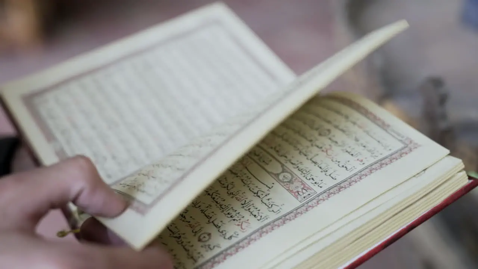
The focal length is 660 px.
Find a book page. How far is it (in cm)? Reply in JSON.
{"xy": [223, 148], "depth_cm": 30.6}
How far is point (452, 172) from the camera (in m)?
0.337
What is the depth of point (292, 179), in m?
0.349
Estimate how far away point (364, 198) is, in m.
0.325
